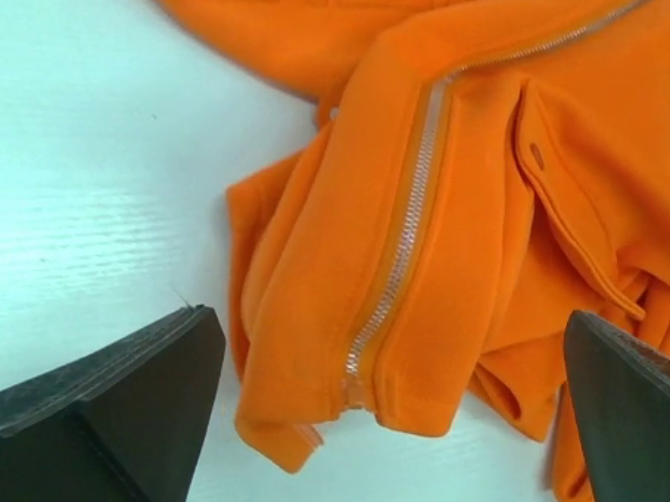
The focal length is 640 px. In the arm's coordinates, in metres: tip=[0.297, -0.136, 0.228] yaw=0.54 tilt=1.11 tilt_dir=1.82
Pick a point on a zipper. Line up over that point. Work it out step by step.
Zipper: pixel (413, 214)
Going straight down, the gripper lands at: (250, 328)
Gap right in the image ≈ 0.065 m
Gap up in the image ≈ 0.051 m
Image right, in the arm's axes = (cos(yaw), sin(yaw)) = (cos(0.54), sin(0.54)) = (0.858, 0.514)
Image up, in the arm's axes = (-sin(yaw), cos(yaw)) = (-0.514, 0.858)
Move = gap right × image right + gap up × image up = 0.065 × (0.858, 0.514) + 0.051 × (-0.514, 0.858) = (0.030, 0.077) m
Target = tip + move = (0.297, -0.136) + (0.030, 0.077) = (0.327, -0.059) m
Distance to move = √(0.030² + 0.077²) = 0.083 m
Lined up already (within 0.02 m)? 0.083 ≥ 0.02, so no
